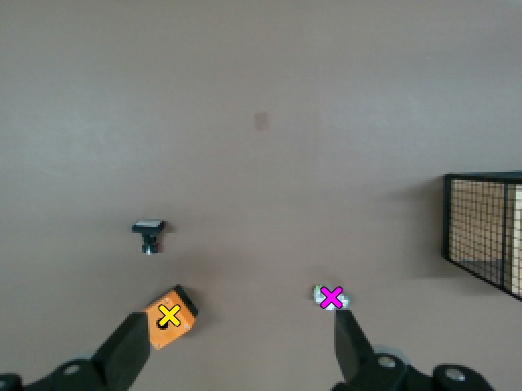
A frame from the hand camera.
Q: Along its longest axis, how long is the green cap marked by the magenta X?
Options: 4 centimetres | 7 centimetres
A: 7 centimetres
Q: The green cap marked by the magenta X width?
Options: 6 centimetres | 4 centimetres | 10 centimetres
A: 4 centimetres
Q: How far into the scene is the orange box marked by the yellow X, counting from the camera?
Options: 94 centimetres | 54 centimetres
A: 54 centimetres
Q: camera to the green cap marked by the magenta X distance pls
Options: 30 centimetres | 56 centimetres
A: 56 centimetres
